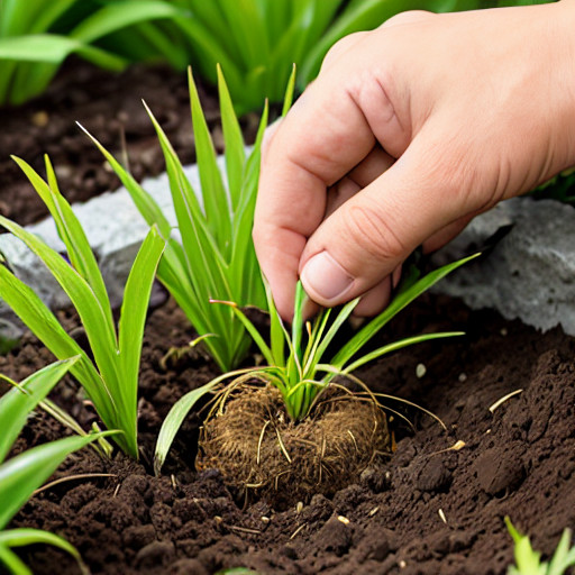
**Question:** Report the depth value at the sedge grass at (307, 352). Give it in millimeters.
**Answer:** 361 millimetres

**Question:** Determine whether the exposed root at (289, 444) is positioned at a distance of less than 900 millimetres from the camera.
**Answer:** Yes

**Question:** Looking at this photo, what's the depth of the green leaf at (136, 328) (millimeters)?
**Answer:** 347 millimetres

